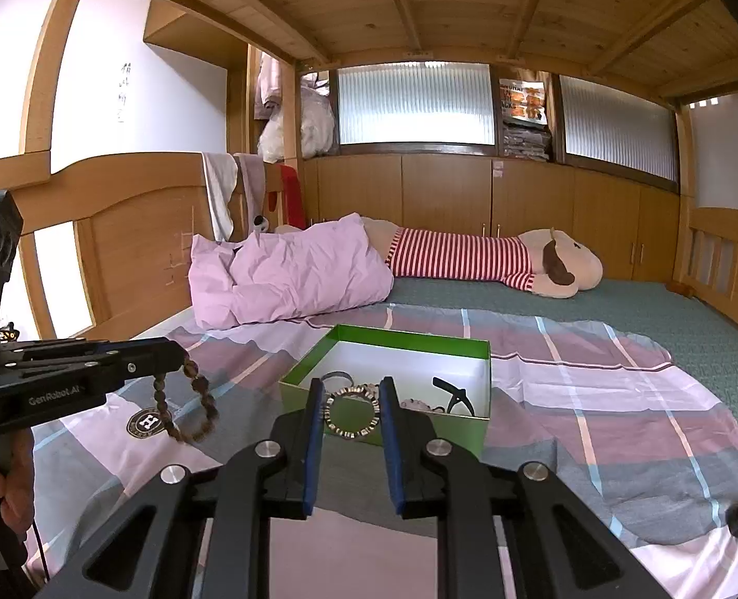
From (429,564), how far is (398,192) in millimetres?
1294

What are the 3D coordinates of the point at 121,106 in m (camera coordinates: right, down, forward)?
(-1.561, -1.262, 1.298)

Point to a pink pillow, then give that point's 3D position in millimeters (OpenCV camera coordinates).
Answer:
(285,275), at (-206, -60, 779)

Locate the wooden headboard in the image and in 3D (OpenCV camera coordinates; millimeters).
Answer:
[141, 249], at (-536, -123, 610)

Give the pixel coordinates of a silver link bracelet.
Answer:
[351,410]

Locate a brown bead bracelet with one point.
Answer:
(187, 405)

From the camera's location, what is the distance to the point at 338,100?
1289 millimetres

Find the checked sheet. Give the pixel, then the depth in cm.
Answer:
(618, 414), 37.8 cm

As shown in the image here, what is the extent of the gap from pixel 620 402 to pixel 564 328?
0.918 feet

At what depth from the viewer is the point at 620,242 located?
3.625ft

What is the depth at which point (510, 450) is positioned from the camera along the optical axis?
13.96 inches

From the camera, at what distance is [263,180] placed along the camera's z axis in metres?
1.042

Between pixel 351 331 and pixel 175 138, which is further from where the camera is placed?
pixel 175 138

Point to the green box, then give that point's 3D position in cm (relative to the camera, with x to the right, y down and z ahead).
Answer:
(441, 343), at (12.3, 7.3, 52.8)

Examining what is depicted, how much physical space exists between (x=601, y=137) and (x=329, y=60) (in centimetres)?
125.7

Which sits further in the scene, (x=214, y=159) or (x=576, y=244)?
(x=576, y=244)

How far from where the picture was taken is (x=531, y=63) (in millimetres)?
927

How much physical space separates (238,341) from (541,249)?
0.989 m

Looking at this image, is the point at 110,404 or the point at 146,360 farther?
the point at 110,404

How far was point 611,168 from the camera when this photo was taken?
1048mm

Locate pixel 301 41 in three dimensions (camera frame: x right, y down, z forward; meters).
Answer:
(-0.240, -0.983, 0.898)

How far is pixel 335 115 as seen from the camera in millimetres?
1316

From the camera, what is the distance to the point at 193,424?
1.298 feet
